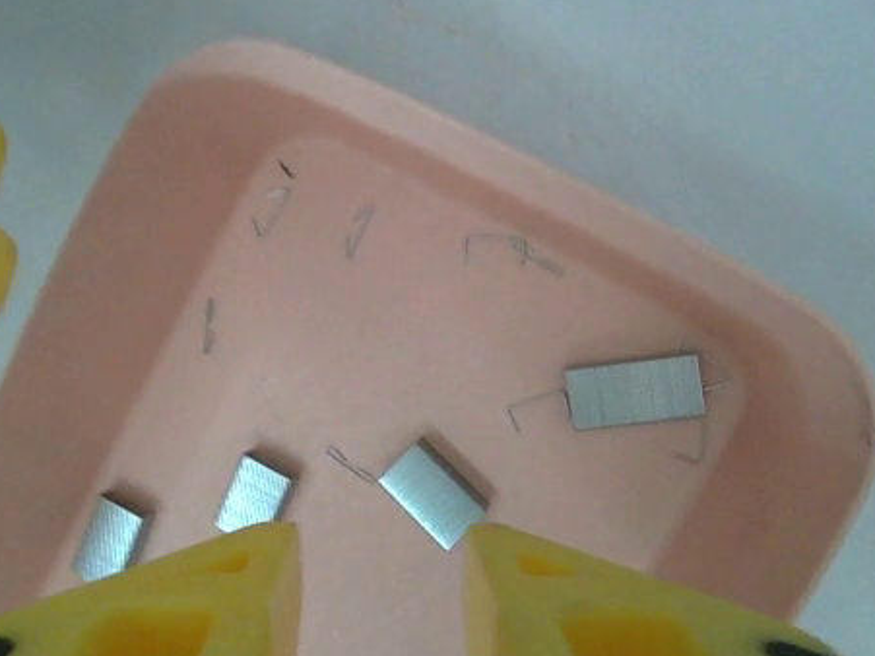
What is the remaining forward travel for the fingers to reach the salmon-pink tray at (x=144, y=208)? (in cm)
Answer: around 6.8 cm
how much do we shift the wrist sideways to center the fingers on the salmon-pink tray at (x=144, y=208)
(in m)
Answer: 0.046 m to the left
